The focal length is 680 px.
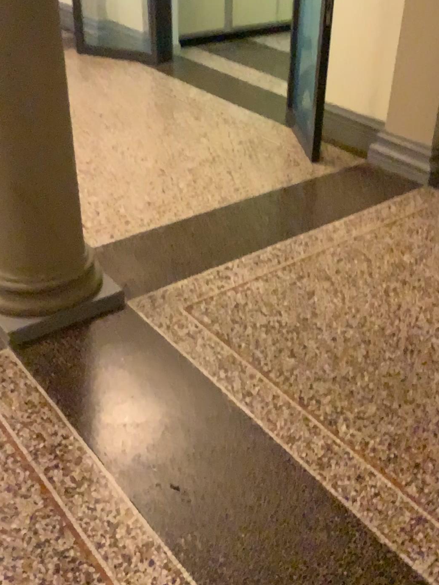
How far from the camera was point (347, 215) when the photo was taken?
12.6 feet

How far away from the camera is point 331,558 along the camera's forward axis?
1998 mm

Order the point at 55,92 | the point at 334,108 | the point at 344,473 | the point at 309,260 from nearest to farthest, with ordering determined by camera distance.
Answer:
the point at 344,473
the point at 55,92
the point at 309,260
the point at 334,108

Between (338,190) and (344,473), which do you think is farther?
(338,190)

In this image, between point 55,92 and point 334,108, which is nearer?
point 55,92

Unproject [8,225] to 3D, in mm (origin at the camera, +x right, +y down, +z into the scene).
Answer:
(-827, -264, 2687)

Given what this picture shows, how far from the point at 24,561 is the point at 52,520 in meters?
0.15

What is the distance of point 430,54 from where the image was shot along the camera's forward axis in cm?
393

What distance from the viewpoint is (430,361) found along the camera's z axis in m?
2.72

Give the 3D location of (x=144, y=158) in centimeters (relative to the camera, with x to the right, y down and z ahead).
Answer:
(-50, -90, 454)

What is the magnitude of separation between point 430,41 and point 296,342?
2.22m

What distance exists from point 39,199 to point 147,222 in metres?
1.08

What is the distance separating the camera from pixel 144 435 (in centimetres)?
241

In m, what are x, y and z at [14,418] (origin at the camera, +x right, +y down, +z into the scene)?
(-0.72, 0.44, 2.47)

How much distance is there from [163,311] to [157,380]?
0.46 meters

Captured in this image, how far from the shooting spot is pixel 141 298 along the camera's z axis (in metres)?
3.11

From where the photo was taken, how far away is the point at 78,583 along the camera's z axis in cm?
194

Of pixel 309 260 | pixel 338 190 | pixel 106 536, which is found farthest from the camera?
pixel 338 190

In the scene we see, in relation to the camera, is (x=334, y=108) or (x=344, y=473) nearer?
(x=344, y=473)

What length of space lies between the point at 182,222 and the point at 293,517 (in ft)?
6.47

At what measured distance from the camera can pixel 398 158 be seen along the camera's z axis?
432 centimetres

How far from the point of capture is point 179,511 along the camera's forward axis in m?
2.14

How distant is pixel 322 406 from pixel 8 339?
129 centimetres
